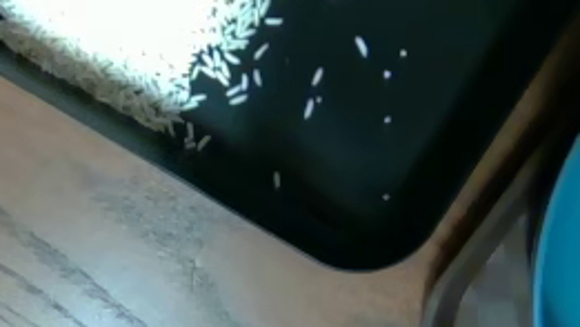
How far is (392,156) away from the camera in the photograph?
0.881ft

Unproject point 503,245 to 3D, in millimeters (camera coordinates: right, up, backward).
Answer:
(72, -30, -272)

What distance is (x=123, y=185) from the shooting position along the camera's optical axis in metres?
0.27

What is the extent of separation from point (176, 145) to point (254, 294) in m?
0.06

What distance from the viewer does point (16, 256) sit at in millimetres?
268

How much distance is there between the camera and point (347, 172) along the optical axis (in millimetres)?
268

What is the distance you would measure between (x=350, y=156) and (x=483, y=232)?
5.3cm

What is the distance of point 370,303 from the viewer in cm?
27.1

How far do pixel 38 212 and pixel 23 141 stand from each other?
0.092 ft

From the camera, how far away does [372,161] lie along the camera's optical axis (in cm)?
26.8

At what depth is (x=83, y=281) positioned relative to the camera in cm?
26.8

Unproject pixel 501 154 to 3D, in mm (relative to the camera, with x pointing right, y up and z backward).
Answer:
(70, 2, -271)

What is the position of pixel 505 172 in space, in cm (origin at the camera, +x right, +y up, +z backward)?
(7.2, -0.4, -27.1)

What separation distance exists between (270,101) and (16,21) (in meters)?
0.10

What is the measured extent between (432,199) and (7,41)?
0.533ft

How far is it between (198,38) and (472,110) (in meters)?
0.10

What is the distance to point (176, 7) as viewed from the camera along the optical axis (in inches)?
10.49

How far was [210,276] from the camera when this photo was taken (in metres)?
0.27
